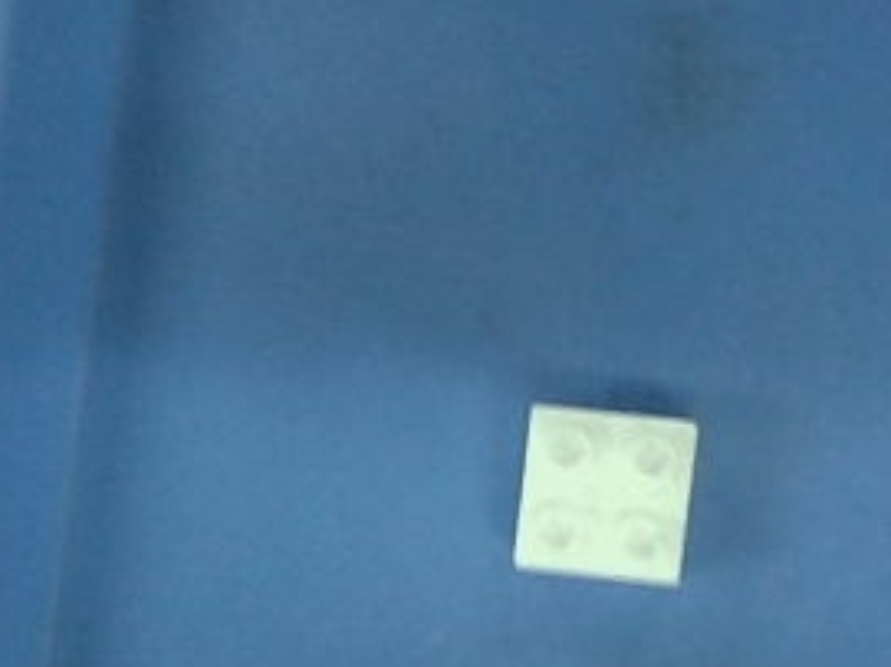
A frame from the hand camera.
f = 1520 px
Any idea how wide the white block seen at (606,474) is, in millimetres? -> Around 34 mm across.
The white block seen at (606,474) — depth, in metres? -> Depth: 0.313 m.
